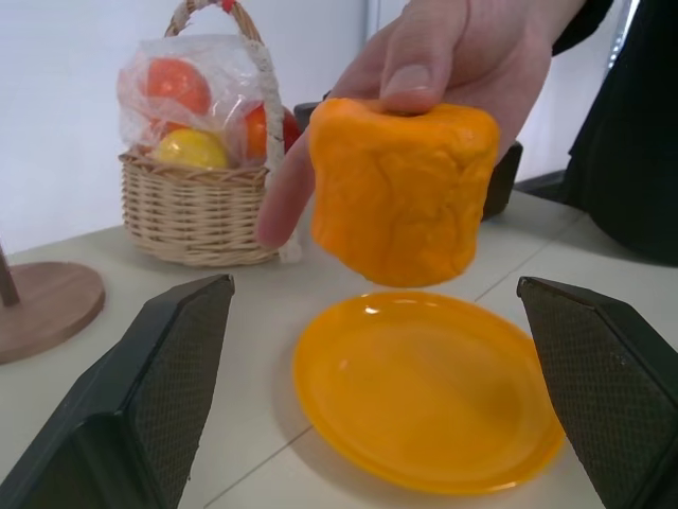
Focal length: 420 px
What's the as-the-crow-flies distance from the plate at <424, 387> to the spot at pixel <438, 229>? In centimeters, please. Digits only. 21.8
Estimate how far the spot at pixel <178, 384> lies from the fruit at <402, 191> in the physical scene. In centimeters, please. Digits only. 7.4
I'd like the distance from the camera to the plate at <424, 387>. In centimeters, please. Digits only. 30.9
What distance is there between the spot at pixel <462, 85> and the spot at pixel <318, 376>? In centimeters, please. Digits only. 22.0
Would you say the spot at pixel <285, 479> or the fruit at <402, 191> is farther from the camera? spot at pixel <285, 479>
distance the spot at pixel <473, 71> and the spot at pixel <285, 479>
In centimeters, please. Digits only. 23.5
Quick one: depth of the spot at pixel <462, 85>? In centimeters, please. Digits only. 16.5
